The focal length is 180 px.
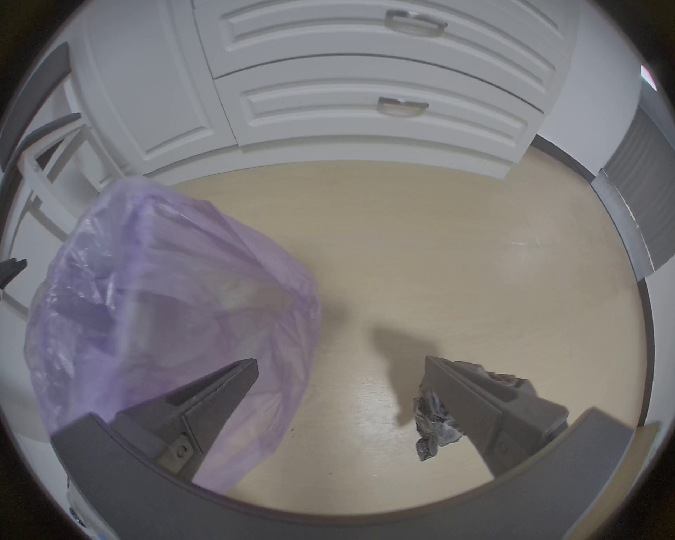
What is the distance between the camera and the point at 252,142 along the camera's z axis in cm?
37.4

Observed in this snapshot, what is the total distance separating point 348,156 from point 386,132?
119 mm

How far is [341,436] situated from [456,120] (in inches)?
25.51

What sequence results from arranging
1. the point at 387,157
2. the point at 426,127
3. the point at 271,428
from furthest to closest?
the point at 387,157 > the point at 426,127 > the point at 271,428

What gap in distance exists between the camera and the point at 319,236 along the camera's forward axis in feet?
1.127

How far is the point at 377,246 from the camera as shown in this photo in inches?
12.92

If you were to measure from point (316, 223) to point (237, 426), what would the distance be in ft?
1.238

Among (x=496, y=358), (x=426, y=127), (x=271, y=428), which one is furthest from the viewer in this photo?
(x=426, y=127)

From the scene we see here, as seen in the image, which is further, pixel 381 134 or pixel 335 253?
pixel 381 134

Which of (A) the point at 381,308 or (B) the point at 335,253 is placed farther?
(B) the point at 335,253

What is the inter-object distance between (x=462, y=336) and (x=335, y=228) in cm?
29.7

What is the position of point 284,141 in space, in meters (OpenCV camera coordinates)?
(-0.132, -0.324, 0.388)

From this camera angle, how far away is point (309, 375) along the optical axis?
240mm

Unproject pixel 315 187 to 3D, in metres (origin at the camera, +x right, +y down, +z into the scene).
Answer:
(-0.052, -0.194, 0.405)

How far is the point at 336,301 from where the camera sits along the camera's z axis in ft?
0.945

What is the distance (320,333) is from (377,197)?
1.006 feet

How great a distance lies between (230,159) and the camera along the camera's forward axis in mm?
422

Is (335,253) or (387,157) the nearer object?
(335,253)

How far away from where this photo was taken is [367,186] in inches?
15.81

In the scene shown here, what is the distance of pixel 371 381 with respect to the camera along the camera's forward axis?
0.763 feet

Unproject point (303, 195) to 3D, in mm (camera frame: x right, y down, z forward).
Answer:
(-79, -172, 396)

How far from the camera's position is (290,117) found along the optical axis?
12.91 inches

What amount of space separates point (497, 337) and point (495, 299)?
0.071 metres
